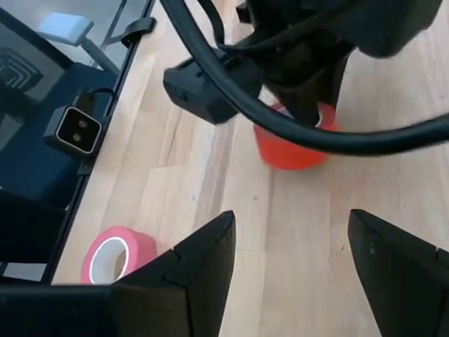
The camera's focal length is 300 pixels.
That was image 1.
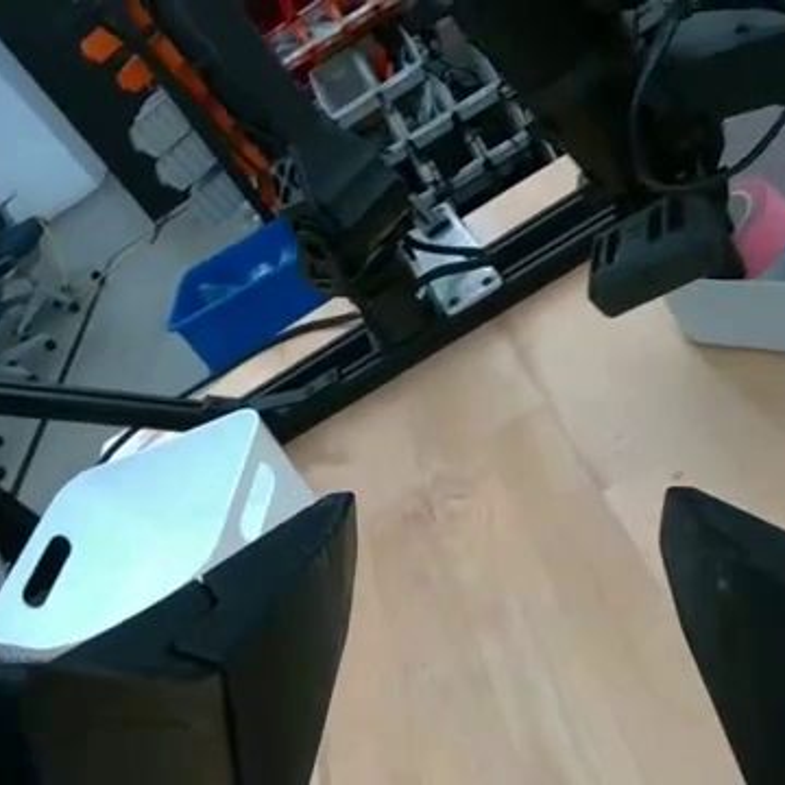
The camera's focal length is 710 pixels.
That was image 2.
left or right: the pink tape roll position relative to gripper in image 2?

Right

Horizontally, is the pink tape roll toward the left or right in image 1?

Left

